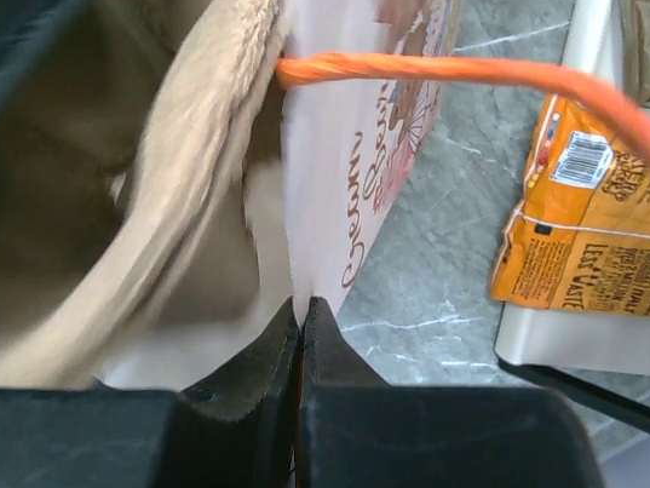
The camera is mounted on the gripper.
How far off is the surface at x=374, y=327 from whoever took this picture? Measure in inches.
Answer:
17.2
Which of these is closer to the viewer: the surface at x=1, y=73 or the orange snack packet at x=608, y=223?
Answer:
surface at x=1, y=73
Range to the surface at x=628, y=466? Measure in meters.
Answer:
0.489
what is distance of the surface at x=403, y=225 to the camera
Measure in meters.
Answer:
0.413
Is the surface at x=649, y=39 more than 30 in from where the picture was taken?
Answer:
No.
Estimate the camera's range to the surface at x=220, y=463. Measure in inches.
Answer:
1.8
